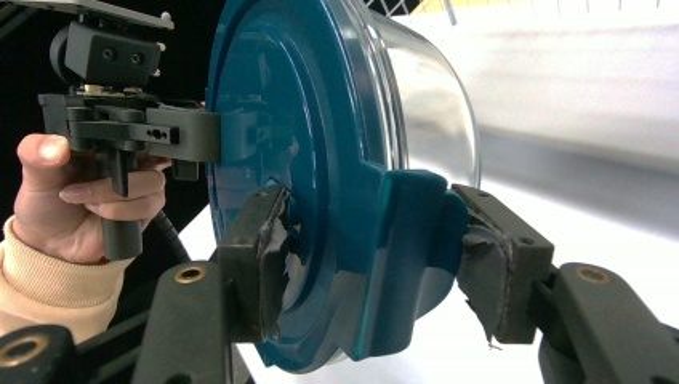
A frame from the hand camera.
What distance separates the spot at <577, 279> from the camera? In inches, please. 2.5in.
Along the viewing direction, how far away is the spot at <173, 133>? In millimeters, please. 168mm.
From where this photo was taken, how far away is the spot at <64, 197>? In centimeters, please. 23.1cm.
